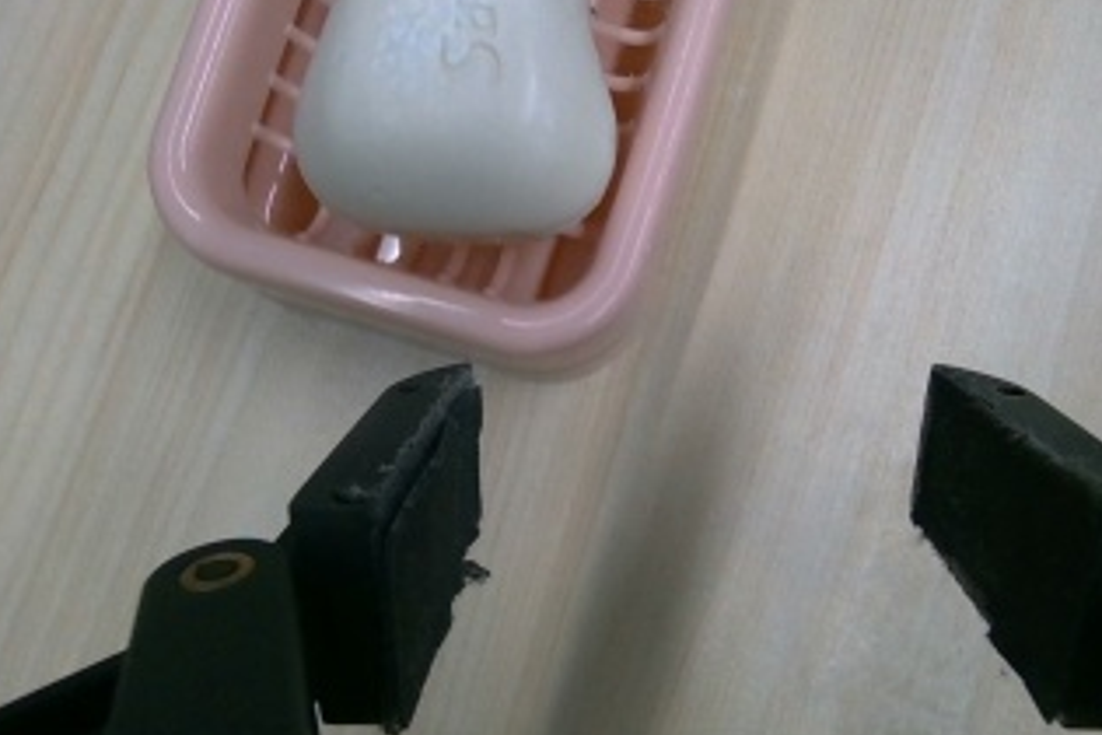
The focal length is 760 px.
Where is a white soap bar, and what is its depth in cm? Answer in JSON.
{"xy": [456, 131], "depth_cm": 11.0}
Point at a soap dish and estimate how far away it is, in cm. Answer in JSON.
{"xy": [523, 302], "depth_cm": 13.3}
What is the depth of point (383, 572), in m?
0.07
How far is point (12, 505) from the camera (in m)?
0.15
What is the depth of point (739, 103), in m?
0.16
